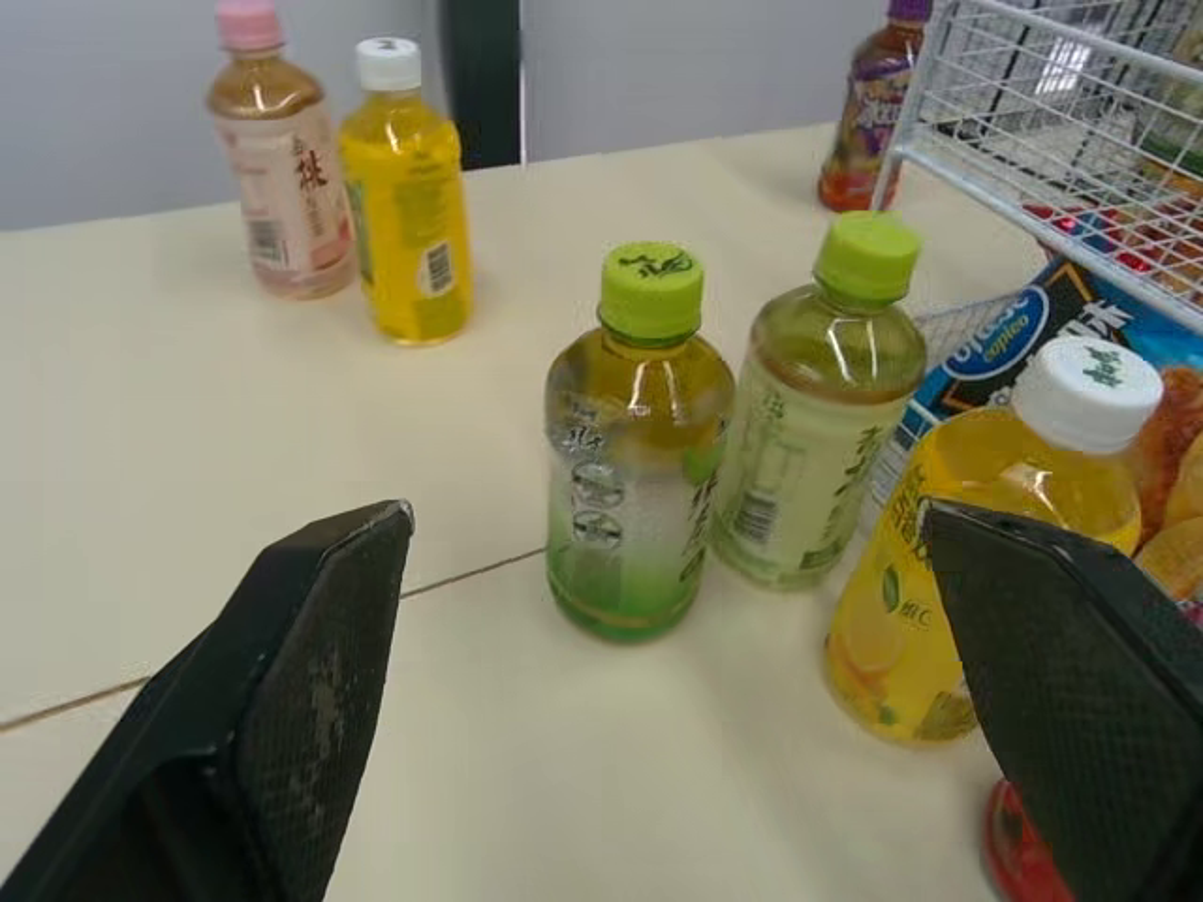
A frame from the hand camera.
Measured across, the lime cap at (871, 252) comes to 2.8 cm.
A gripper closing on the yellow bottle at (399, 145) needs an opening of about 5.6 cm.
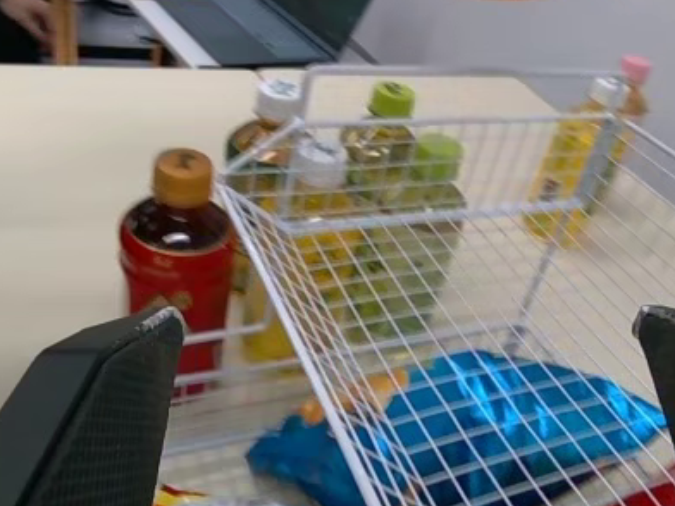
Measured across, the white bottle cap at (278, 95) comes to 2.8 cm.
